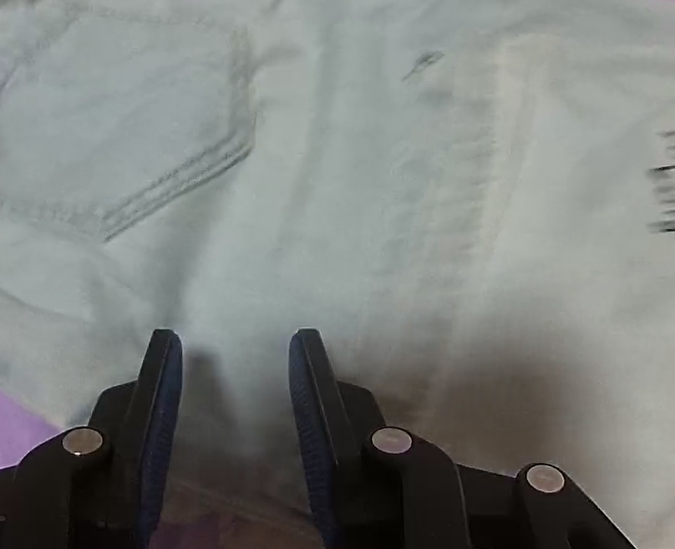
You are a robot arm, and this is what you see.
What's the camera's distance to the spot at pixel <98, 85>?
168 millimetres
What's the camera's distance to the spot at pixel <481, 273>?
134 millimetres
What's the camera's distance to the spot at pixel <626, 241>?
126 millimetres
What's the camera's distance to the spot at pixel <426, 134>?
156 millimetres
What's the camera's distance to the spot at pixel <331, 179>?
151 millimetres
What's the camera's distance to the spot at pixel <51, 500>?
61 millimetres
